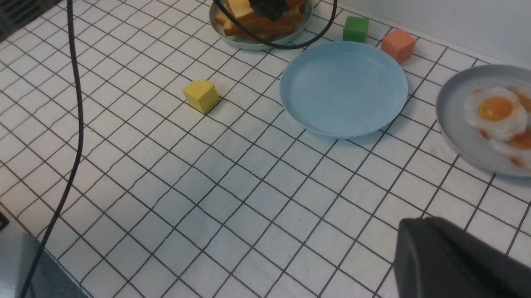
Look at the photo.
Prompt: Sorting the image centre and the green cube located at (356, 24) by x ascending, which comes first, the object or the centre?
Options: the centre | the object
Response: the centre

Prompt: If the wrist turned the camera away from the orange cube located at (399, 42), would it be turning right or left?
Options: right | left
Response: left

